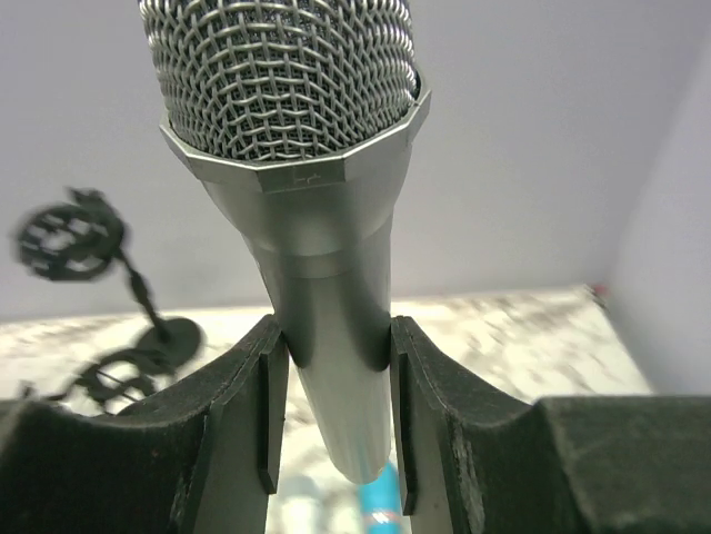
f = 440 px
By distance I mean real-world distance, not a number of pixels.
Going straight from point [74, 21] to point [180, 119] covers 54 centimetres.
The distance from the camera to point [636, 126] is 56 centimetres.
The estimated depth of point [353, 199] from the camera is 8 centimetres.
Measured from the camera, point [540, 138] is 57 centimetres away.
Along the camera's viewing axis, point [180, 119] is 8 centimetres out.
